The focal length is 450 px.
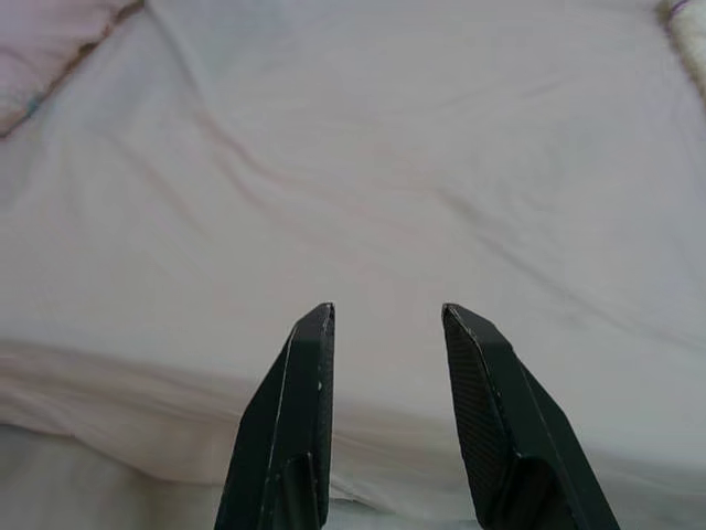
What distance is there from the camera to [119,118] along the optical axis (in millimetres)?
510

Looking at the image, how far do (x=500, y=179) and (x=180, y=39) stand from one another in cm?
46.7

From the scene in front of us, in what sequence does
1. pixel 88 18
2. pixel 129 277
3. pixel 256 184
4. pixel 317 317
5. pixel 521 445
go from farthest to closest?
pixel 88 18 > pixel 256 184 > pixel 129 277 > pixel 317 317 > pixel 521 445

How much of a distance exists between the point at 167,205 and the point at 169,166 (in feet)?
0.18

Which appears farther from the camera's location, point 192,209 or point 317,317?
point 192,209

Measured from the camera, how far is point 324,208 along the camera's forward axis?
0.47 m

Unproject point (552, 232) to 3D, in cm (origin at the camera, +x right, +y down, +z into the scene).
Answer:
(21.9, -2.8, 49.1)

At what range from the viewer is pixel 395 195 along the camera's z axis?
0.49 meters

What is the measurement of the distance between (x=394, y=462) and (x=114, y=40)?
62.0 cm

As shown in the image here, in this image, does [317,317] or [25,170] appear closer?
[317,317]

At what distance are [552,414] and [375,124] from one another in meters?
0.53

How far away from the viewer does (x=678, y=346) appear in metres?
0.43

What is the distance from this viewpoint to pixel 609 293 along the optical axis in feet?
1.49

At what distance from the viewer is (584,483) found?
2.47 inches

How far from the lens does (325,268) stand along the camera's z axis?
43.2 centimetres

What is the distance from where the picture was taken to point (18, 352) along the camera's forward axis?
380 mm

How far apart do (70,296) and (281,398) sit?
15.32 inches

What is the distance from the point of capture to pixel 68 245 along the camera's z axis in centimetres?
41.3

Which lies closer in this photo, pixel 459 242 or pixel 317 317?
pixel 317 317

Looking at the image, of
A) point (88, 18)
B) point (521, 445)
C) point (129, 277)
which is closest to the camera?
point (521, 445)

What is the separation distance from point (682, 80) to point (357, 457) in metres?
0.78

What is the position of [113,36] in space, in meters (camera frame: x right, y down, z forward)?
(-0.320, -0.294, 0.597)

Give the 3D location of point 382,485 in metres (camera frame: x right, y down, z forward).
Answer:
(0.031, 0.240, 0.470)
